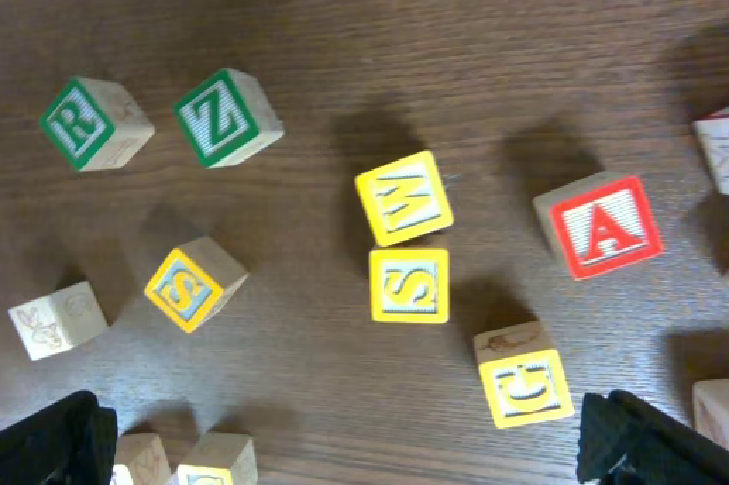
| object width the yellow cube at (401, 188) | 1.2 inches |
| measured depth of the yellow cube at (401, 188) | 6.9 inches |
